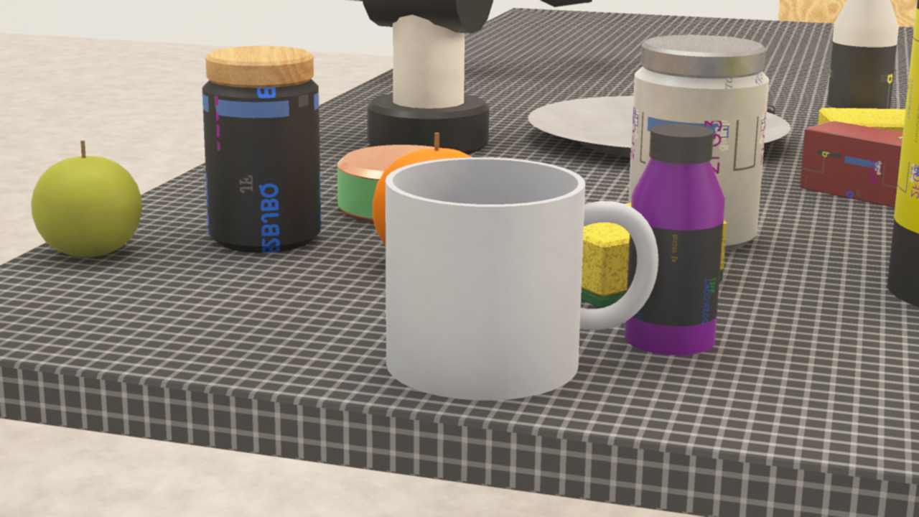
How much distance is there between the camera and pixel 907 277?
2.532 feet

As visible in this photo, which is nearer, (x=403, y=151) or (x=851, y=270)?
(x=851, y=270)

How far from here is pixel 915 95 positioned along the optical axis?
0.753 m

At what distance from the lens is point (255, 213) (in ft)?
2.736

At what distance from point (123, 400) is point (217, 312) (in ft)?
0.317

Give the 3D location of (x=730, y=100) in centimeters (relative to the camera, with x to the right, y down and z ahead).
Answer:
(15.7, -9.1, 82.5)

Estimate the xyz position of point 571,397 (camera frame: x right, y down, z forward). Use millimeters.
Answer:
(51, 63, 643)

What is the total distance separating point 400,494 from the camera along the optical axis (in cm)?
206.0

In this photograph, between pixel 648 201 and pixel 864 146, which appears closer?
pixel 648 201

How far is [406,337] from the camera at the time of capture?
2.124ft

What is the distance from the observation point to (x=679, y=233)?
67.6 cm

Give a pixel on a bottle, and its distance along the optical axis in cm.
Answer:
[682,243], 67.7 cm

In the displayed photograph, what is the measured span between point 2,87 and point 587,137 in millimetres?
4275

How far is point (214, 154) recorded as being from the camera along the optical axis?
0.835m

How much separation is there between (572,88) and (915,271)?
2.103 ft

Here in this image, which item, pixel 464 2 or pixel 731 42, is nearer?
pixel 731 42

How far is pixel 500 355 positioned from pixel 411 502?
56.67 inches

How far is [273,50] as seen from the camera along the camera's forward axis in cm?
85.1
